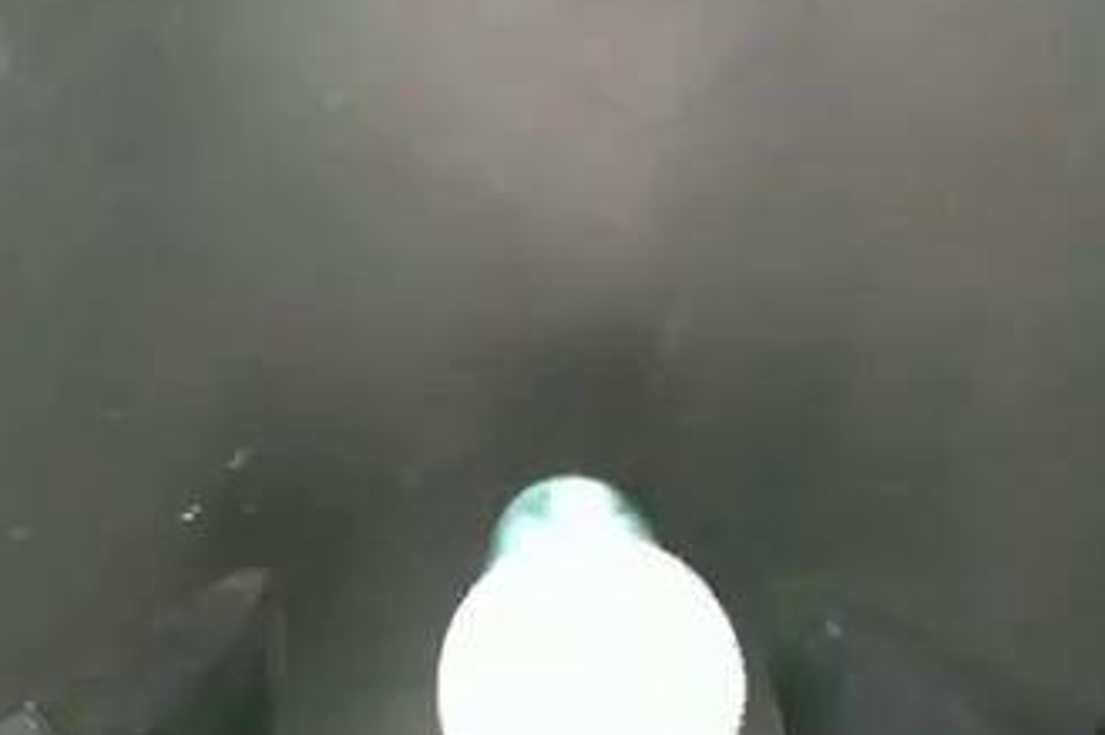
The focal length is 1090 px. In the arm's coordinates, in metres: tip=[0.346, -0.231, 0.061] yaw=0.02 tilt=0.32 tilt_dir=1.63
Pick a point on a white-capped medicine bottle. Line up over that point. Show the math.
White-capped medicine bottle: pixel (589, 696)
Where the gripper would land: (533, 618)
Error right in the image: about 0.003 m
Error up in the image: about -0.002 m
Image right, in the arm's axes = (cos(yaw), sin(yaw)) = (cos(0.02), sin(0.02)) = (1.000, 0.020)
Image up, in the arm's axes = (-sin(yaw), cos(yaw)) = (-0.020, 1.000)
Move = error right * image right + error up * image up = 0.003 * (1.000, 0.020) + (-0.002) * (-0.020, 1.000) = (0.003, -0.002) m
Goal = tip + move = (0.346, -0.231) + (0.003, -0.002) = (0.349, -0.233) m
Length of the move = sqrt(0.003^2 + (-0.002)^2) = 0.004 m
Lined up before the move (within 0.02 m)? 0.004 < 0.02, so yes
